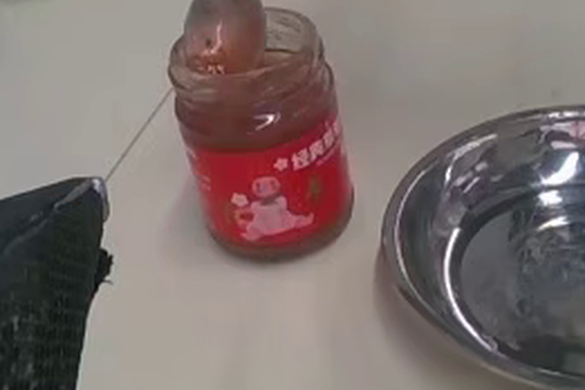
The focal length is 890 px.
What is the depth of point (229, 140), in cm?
29.5
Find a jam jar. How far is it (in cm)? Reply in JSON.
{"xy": [263, 126], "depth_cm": 29.3}
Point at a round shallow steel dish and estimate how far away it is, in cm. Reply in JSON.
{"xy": [552, 234], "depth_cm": 31.0}
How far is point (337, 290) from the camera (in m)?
0.310
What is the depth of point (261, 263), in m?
0.327
